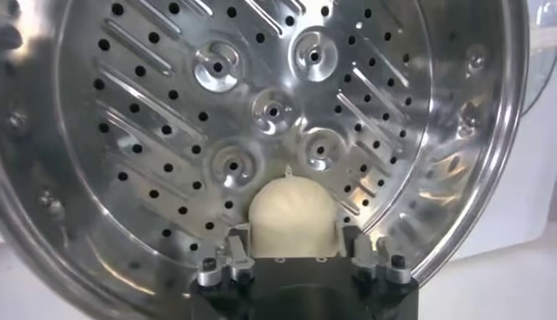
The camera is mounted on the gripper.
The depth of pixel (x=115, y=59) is 20.2 cm.
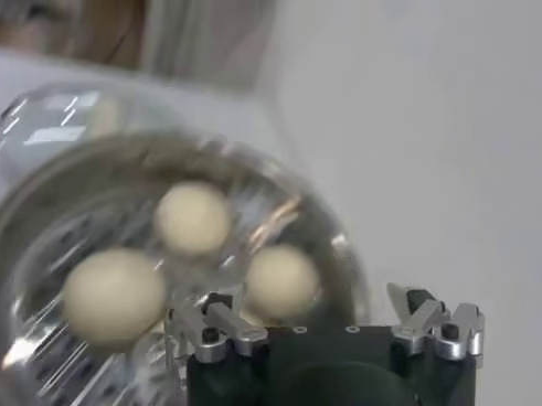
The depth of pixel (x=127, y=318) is 29.2 cm.
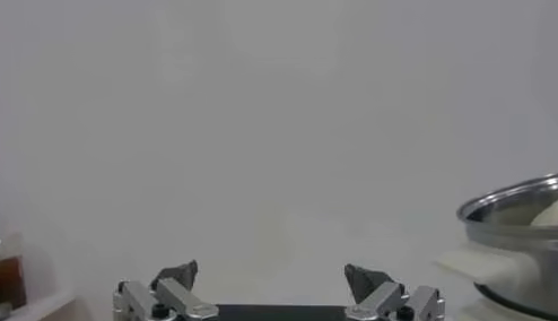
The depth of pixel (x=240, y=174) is 65.6 cm.
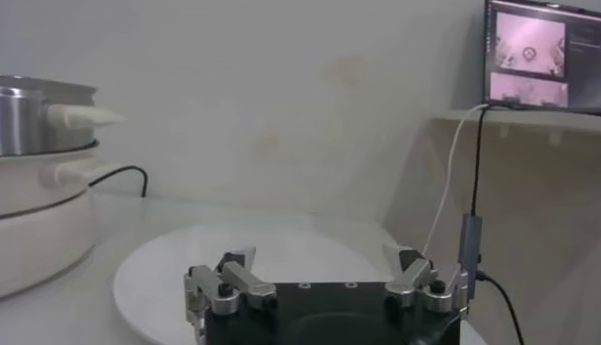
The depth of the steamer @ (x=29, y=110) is 31.2 cm.
